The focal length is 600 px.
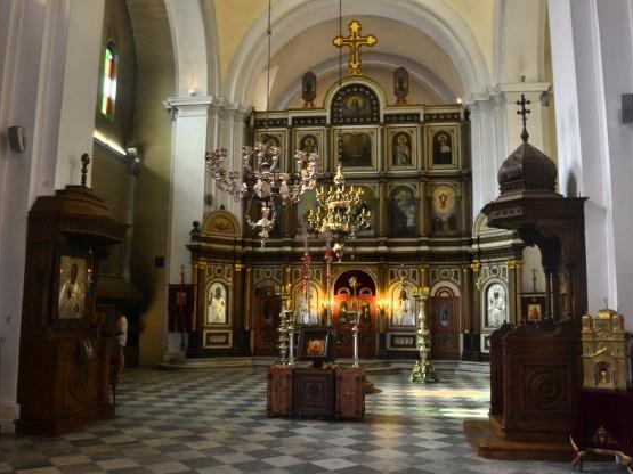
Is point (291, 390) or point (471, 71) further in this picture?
point (471, 71)

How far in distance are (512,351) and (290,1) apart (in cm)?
1394

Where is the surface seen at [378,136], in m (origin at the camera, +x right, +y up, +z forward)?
(1.83, 3.00, 17.73)

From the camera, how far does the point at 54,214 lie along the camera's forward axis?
743 cm

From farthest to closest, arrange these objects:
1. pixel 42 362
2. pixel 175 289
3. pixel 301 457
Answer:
1. pixel 175 289
2. pixel 42 362
3. pixel 301 457

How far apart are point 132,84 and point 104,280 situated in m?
6.00

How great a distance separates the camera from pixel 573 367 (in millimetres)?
6453

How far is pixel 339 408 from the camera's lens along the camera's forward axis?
814 centimetres

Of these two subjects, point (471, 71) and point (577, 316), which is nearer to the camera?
point (577, 316)

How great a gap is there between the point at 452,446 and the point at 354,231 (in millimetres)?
7267

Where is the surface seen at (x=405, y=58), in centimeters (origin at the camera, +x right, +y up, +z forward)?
(341, 684, 2289)

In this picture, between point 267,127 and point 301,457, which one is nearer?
point 301,457

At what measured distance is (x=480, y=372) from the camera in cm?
1529

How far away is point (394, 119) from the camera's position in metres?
17.8

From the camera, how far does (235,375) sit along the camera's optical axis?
46.0 ft

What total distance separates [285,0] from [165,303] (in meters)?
9.36

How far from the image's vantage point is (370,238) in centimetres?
1736

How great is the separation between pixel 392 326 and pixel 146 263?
23.2 ft

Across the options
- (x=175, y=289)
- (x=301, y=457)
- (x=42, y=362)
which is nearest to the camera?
(x=301, y=457)

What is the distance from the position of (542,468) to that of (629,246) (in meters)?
2.58

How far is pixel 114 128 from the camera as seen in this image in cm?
1586

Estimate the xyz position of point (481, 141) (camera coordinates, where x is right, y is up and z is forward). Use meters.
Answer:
(4.57, 2.63, 16.50)

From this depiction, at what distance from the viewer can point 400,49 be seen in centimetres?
2203
